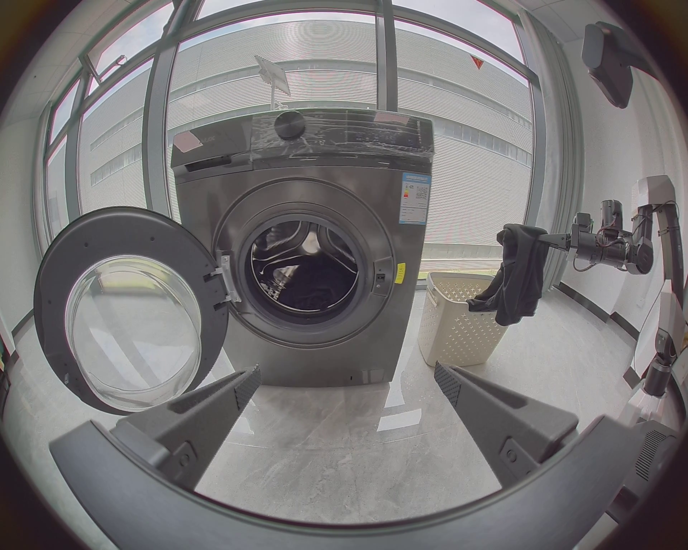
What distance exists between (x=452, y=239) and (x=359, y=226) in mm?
1143

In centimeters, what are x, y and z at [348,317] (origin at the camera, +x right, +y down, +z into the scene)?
(1.4, 11.6, 49.1)

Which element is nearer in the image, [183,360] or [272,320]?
[183,360]

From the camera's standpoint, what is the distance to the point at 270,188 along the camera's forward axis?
346 mm

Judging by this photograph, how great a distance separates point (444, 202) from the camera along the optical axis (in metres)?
1.11

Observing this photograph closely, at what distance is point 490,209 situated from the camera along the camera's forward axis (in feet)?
3.77

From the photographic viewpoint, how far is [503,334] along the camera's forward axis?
60.5 centimetres

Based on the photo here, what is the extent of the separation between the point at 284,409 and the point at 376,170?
756mm

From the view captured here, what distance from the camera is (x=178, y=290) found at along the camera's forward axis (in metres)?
0.29

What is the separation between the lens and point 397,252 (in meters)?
0.42

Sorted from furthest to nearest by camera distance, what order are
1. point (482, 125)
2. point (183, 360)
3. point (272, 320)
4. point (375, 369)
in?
point (482, 125) > point (375, 369) > point (272, 320) > point (183, 360)

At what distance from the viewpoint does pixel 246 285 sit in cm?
43.4

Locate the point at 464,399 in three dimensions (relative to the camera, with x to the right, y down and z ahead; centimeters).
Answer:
(5.7, 5.9, 6.7)

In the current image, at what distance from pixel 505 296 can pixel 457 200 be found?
1.03m

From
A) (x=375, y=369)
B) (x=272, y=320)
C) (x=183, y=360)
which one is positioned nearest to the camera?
(x=183, y=360)

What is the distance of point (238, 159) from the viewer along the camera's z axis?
1.002ft

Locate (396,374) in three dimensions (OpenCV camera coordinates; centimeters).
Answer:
(21.6, 40.8, 68.4)

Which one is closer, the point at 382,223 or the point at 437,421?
the point at 382,223

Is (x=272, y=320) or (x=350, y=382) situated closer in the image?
(x=272, y=320)

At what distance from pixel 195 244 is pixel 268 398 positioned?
1.880 feet

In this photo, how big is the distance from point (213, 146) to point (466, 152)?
141.0 cm

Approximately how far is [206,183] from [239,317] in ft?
1.16

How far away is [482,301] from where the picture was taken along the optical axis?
0.48 meters
